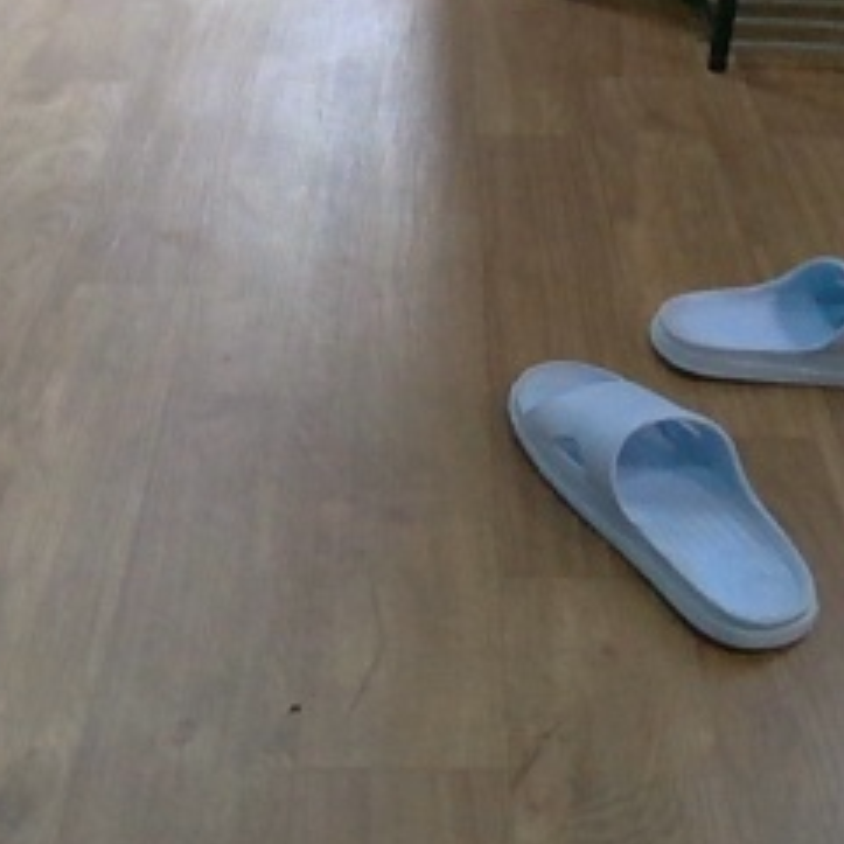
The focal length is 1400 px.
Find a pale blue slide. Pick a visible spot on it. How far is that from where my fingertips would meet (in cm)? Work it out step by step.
Where the fingertips would meet: at (518, 552), depth ≈ 10.2 cm
Pale blue slide: at (646, 467), depth ≈ 83.8 cm
Ahead = object depth - fingertip depth = 83.8 - 10.2 = 73.6 cm
Right of the fingertips ≈ 14.1 cm
Down from the fingertips ≈ 10.4 cm
Distance = √(ahead² + right² + down²) = √(73.6² + 14.1² + 10.4²) = 75.7 cm
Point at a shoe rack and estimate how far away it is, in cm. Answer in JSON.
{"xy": [761, 12], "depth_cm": 151.7}
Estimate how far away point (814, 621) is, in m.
0.76
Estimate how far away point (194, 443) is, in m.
0.88
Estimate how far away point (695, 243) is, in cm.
109.1
